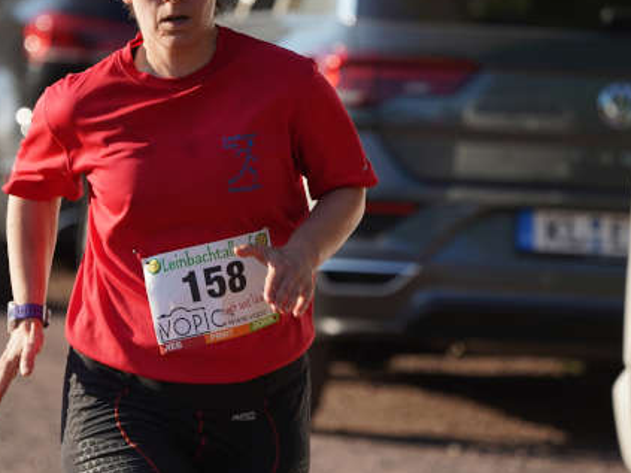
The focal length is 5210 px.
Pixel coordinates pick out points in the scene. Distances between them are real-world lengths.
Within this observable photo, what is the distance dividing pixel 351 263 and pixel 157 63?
283 inches

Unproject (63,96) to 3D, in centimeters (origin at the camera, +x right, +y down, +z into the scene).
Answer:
(-43, -24, 878)

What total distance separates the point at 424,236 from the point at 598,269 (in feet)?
1.88

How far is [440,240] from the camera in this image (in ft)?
52.2

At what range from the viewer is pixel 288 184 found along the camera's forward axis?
8.67 metres

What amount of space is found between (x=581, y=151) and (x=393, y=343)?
3.84ft

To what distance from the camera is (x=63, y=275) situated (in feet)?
83.2

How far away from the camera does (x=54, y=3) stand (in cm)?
2001

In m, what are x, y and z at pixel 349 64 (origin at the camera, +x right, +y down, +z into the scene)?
(0.10, -0.52, 15.84)

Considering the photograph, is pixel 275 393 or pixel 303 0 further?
pixel 303 0

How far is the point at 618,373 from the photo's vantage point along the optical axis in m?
19.9

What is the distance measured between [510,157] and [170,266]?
7422 mm

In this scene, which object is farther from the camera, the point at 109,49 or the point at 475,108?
the point at 109,49

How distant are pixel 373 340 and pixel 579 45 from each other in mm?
1117

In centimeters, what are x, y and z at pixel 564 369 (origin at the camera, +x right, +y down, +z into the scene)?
(99, 53, 2064)

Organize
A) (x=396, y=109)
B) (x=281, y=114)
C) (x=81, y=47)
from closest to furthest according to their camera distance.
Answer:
(x=281, y=114) < (x=396, y=109) < (x=81, y=47)

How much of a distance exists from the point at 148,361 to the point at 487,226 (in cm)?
740

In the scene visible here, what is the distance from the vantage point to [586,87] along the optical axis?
633 inches

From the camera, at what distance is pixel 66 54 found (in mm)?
19876

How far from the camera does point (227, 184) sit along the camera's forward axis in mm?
8553

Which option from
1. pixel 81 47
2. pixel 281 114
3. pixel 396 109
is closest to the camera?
pixel 281 114

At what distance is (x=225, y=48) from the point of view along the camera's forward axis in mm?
8669

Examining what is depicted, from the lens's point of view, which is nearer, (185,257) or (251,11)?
(185,257)
